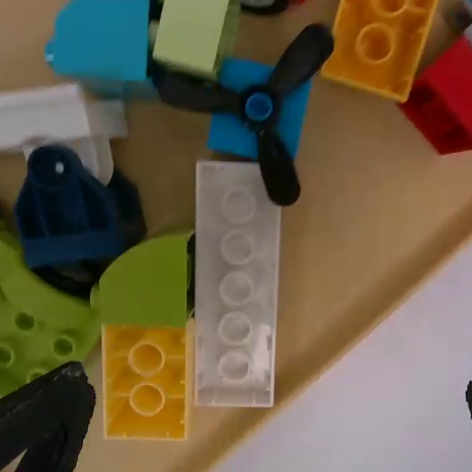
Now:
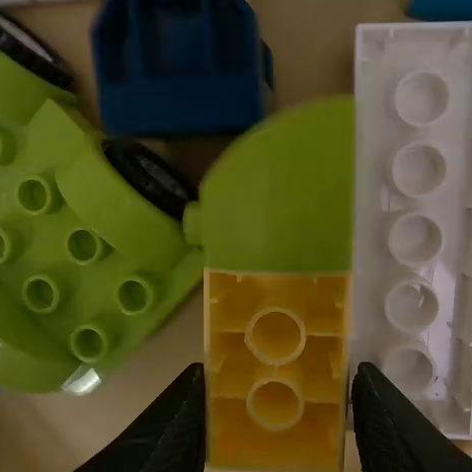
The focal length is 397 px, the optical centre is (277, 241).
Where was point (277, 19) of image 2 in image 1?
[127, 155]
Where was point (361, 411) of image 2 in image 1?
on the gripper
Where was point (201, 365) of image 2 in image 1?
on the gripper
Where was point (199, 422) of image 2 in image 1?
on the gripper
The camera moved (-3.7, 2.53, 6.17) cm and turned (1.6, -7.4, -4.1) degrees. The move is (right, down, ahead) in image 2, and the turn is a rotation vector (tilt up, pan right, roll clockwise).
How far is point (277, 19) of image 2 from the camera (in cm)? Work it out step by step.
Match in image 1: (127, 155)
Lens distortion: small
With the camera's turn undone = (127, 155) rotated by (-1.6, 7.4, 4.1) degrees = (190, 161)
Parallax in y = 161 - 19 = 142 px
Pixels from centre = 161 - 241 = -80 px
Depth = (focal length * move down - pixels from centre * move ahead) / parallax = (397 * 2.53 - (-80) * 6.17) / 142 = (1004.41 - (-493.6)) / 142 = 1498.01 / 142 = 10.5 cm
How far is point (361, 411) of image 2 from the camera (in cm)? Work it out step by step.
Match in image 1: it moves with the camera, so can't triangulate
Depth by eye ≈ 8.5 cm
